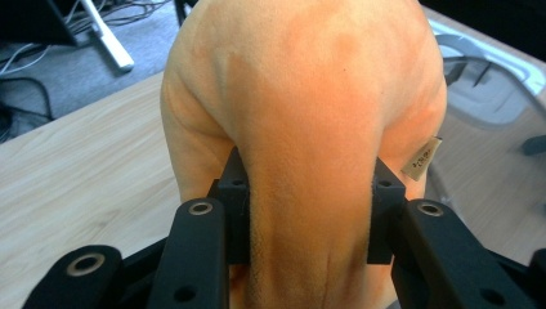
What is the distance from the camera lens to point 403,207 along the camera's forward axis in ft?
0.25

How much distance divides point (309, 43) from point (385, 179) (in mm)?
44

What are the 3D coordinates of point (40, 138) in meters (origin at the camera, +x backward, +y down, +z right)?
(-0.387, -0.023, -0.325)

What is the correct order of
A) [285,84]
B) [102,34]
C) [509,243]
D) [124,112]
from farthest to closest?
[102,34] > [124,112] > [509,243] > [285,84]

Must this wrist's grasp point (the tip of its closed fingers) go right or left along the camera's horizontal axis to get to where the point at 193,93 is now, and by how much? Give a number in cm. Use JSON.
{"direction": "left", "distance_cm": 3.5}

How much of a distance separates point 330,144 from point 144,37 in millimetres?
1937

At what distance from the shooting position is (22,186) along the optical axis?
34.5 cm

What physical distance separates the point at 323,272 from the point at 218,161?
5.3 cm

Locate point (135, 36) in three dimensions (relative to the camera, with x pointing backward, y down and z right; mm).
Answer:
(-1695, -722, -838)

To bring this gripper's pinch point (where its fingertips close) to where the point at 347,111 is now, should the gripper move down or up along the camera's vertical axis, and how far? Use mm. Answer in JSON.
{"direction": "up", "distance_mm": 18}

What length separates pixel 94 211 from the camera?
12.69 inches

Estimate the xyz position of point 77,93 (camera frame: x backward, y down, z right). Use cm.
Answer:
(-143.6, -31.9, -101.1)

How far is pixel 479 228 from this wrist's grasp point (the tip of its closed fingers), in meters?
0.29

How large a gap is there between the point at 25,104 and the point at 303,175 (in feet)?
6.07

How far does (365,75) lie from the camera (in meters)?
0.07

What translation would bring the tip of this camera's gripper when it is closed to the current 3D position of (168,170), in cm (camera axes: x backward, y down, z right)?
(-23.7, 1.2, -14.1)

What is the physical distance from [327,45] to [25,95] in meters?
1.90

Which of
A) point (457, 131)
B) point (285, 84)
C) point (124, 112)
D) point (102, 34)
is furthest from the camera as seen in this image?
point (102, 34)

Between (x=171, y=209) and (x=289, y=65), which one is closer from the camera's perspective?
(x=289, y=65)

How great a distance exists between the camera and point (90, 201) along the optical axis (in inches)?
13.00

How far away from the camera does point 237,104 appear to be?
3.05 inches

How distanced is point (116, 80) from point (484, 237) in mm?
1663

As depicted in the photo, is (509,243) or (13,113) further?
(13,113)

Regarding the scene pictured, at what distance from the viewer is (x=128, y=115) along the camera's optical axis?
407mm

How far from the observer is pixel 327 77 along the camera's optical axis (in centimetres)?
7.1

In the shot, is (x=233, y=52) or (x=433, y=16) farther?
(x=433, y=16)

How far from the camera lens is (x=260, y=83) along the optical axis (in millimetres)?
72
